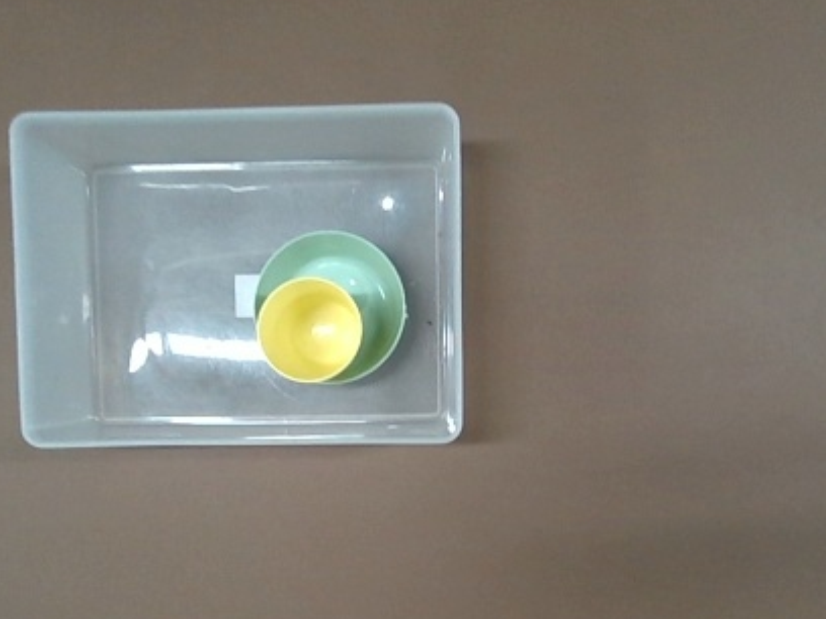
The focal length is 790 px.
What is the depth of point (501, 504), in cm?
66.5
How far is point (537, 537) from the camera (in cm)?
66.6
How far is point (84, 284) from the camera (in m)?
0.65
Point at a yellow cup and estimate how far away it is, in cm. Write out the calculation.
Pixel: (310, 318)
Endpoints: (258, 329), (361, 329)
Size in the image = 361 - 258 = 103 px
Actual size ≈ 7.7 cm
Distance from the camera = focal length × actual size / size in the image = 790 × 7.7 / 103 = 59.1 cm
